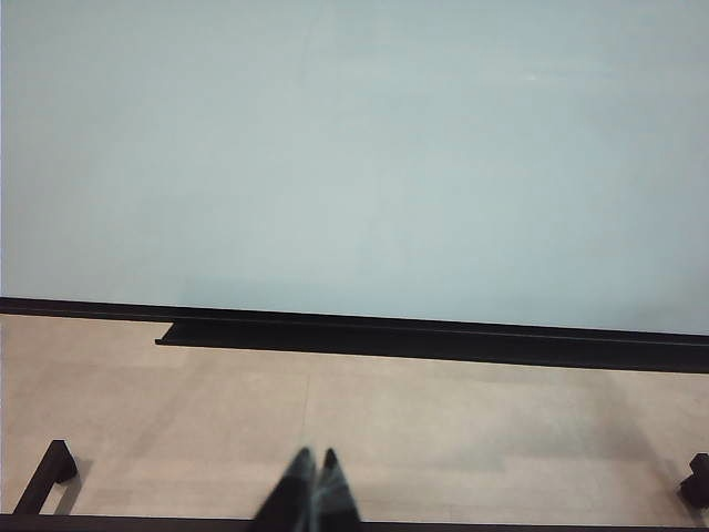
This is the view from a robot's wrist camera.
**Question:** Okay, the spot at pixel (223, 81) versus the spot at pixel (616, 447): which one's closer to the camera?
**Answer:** The spot at pixel (223, 81).

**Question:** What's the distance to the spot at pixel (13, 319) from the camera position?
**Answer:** 845 millimetres.

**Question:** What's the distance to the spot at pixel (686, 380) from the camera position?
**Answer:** 790 millimetres.

